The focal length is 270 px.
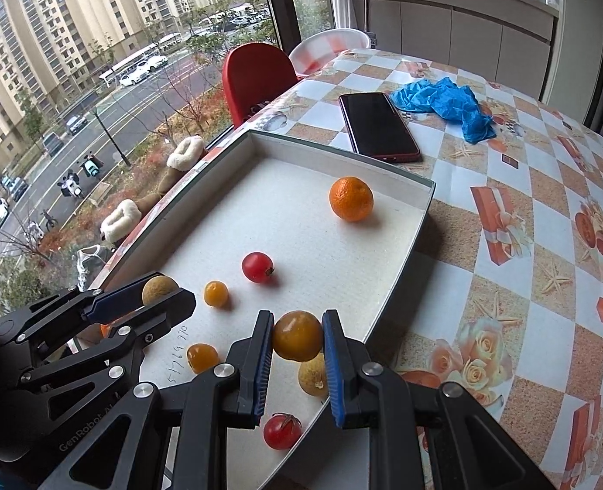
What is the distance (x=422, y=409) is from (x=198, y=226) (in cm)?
24.7

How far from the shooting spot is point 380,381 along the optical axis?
0.236 ft

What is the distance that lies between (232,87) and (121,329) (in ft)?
2.891

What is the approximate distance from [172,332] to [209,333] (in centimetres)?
3.5

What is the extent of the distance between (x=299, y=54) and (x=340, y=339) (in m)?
1.350

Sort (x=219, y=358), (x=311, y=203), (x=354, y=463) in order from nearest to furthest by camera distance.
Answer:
(x=354, y=463) < (x=219, y=358) < (x=311, y=203)

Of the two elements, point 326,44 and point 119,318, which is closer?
point 119,318

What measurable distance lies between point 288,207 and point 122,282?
177 millimetres

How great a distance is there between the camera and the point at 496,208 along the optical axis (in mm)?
217

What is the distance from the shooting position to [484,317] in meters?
0.166

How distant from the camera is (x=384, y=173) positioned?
0.228m

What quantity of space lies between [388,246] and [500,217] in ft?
0.420

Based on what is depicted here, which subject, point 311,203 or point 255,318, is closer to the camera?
point 255,318

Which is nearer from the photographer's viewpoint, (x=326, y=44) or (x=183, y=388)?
(x=183, y=388)

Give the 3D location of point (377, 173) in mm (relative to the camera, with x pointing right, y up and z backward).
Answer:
(69, 66, -232)

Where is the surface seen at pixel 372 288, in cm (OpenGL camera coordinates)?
(5.4, -3.3, -19.5)

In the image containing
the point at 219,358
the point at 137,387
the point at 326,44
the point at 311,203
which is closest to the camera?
the point at 137,387

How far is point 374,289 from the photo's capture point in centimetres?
19.4

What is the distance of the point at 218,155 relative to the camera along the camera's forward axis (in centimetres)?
26.4

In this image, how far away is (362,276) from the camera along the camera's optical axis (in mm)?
201

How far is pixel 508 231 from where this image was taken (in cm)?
20.2

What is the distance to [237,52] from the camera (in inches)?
29.24

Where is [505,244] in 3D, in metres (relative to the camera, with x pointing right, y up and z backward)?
(0.189, 0.002, -0.195)
